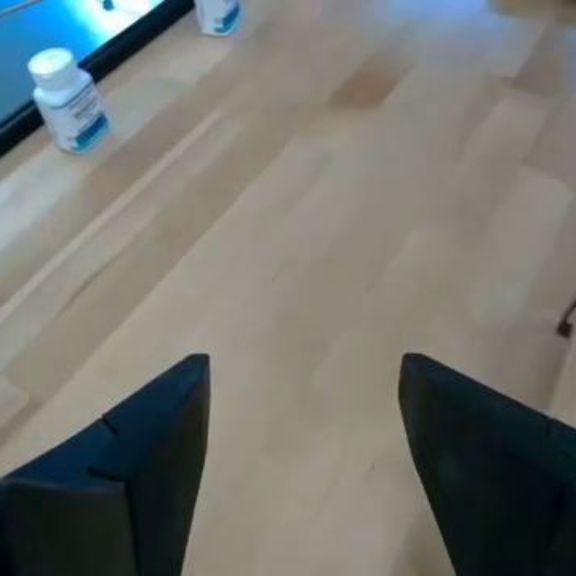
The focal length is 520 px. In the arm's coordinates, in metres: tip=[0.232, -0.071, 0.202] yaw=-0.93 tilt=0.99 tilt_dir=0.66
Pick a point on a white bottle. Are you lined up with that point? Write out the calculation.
White bottle: pixel (66, 98)
Where the gripper would land if it went straight down: (281, 564)
Error right in the image: about -0.181 m
Error up in the image: about 0.362 m
Image right, in the arm's axes = (cos(yaw), sin(yaw)) = (cos(-0.93), sin(-0.93)) = (0.598, -0.802)
Image up, in the arm's axes = (-sin(yaw), cos(yaw)) = (0.802, 0.598)
Move = error right * image right + error up * image up = -0.181 * (0.598, -0.802) + 0.362 * (0.802, 0.598) = (0.182, 0.362) m
Target = tip + move = (0.232, -0.071) + (0.182, 0.362) = (0.414, 0.291) m
Length of the move = sqrt(0.182^2 + 0.362^2) = 0.405 m
Lined up (within 0.02 m)? 0.405 >= 0.02, so no
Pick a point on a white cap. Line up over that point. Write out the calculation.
White cap: pixel (52, 66)
Where the gripper would land if it went straight down: (281, 564)
Error right in the image: about -0.189 m
Error up in the image: about 0.373 m
Image right, in the arm's axes = (cos(yaw), sin(yaw)) = (cos(-0.93), sin(-0.93)) = (0.598, -0.802)
Image up, in the arm's axes = (-sin(yaw), cos(yaw)) = (0.802, 0.598)
Move = error right * image right + error up * image up = -0.189 * (0.598, -0.802) + 0.373 * (0.802, 0.598) = (0.186, 0.375) m
Target = tip + move = (0.232, -0.071) + (0.186, 0.375) = (0.418, 0.304) m
Length of the move = sqrt(0.186^2 + 0.375^2) = 0.419 m
Lined up before moving (within 0.02 m)? 0.419 >= 0.02, so no
